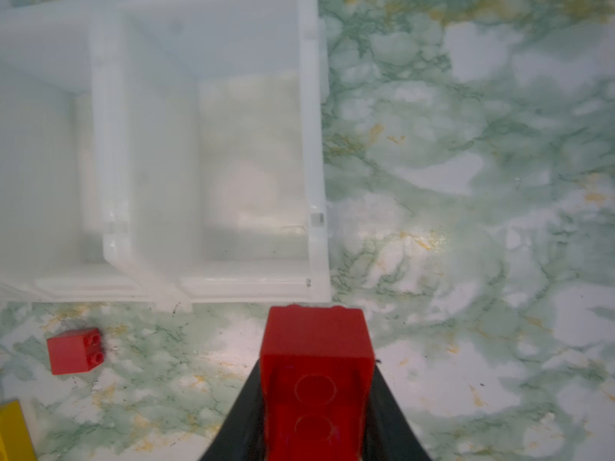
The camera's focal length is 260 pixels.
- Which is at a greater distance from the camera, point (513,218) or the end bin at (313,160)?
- point (513,218)
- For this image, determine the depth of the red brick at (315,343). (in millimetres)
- 71 mm
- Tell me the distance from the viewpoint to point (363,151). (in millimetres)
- 204 mm
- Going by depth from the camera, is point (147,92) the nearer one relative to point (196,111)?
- yes
